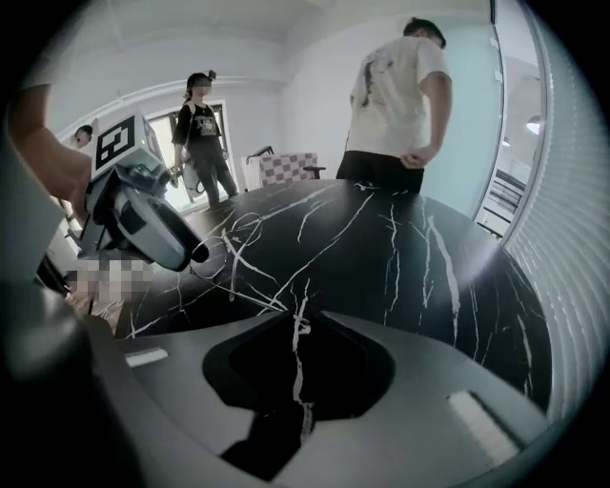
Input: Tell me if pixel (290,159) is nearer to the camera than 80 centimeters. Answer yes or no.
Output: no
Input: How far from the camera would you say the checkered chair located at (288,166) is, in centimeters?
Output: 133.5 centimeters
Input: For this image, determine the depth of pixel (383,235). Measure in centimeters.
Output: 22.6 centimeters
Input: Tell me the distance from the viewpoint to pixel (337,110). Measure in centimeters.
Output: 146.6 centimeters
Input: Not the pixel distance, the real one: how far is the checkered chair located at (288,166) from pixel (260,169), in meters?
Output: 0.288 meters
